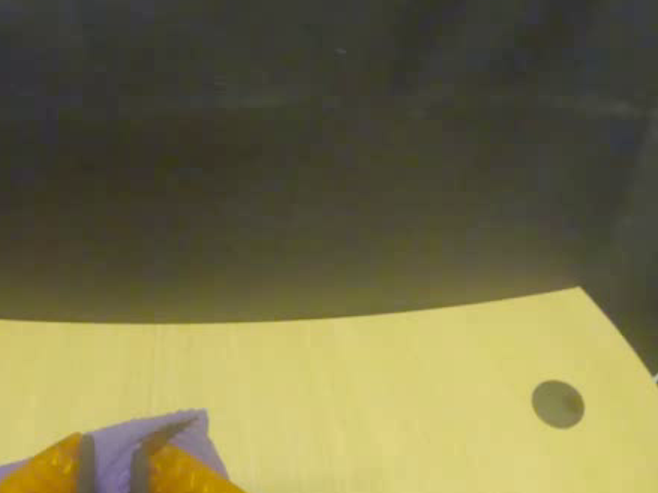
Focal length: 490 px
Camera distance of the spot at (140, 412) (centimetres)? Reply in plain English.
The spot at (140, 412) appears at a camera distance of 25.8 cm.
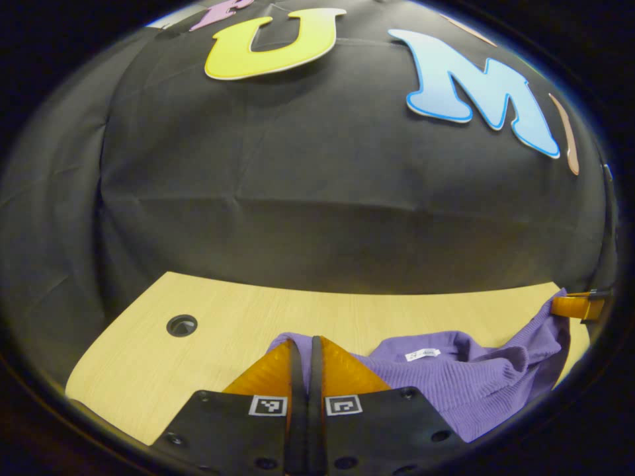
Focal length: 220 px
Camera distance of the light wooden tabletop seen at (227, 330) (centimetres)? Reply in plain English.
The light wooden tabletop seen at (227, 330) appears at a camera distance of 29.3 cm.
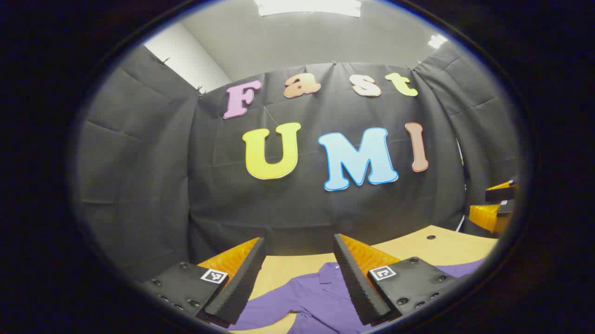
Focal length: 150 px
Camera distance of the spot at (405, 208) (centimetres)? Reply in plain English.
The spot at (405, 208) appears at a camera distance of 66.0 cm.
